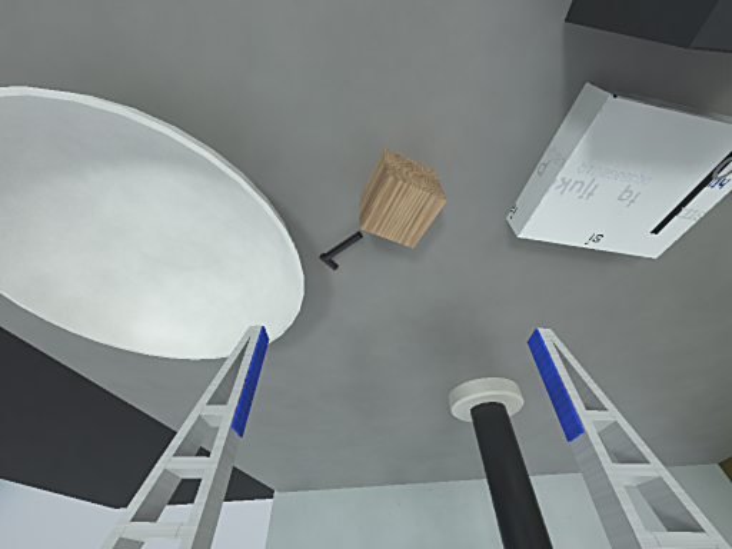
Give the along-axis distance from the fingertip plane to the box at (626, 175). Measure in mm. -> 103mm
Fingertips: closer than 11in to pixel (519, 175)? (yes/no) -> yes
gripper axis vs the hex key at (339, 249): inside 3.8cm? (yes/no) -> no
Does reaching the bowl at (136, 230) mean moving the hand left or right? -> left
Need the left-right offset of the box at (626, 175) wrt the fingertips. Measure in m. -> right 0.133m
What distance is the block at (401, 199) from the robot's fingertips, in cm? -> 8.6cm
